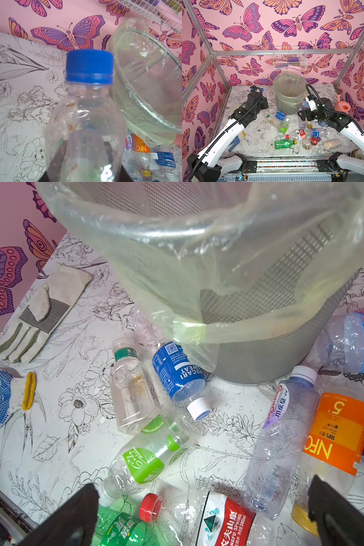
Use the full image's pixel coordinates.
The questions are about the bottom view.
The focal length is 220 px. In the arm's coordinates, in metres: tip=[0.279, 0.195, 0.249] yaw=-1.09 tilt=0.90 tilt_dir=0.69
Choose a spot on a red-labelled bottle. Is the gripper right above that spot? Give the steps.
Red-labelled bottle: at (220, 532)
Spot straight below the gripper: (245, 482)
Offset right in the picture ~ -0.034 m
Offset up in the picture ~ -0.051 m
Picture right, in the arm's axes = (cos(yaw), sin(yaw)) = (cos(-1.09), sin(-1.09)) = (0.462, -0.887)
Picture up, in the arm's axes = (-sin(yaw), cos(yaw)) = (0.887, 0.462)
Move = offset right * picture right + offset up * picture up = -0.034 * (0.462, -0.887) + (-0.051) * (0.887, 0.462) = (-0.061, 0.007) m
Goal = tip + move = (0.279, 0.195) + (-0.061, 0.007) = (0.218, 0.202) m
Length of the move = sqrt((-0.061)**2 + 0.007**2) = 0.061 m
Lined up (within 0.02 m)? 0.061 >= 0.02, so no
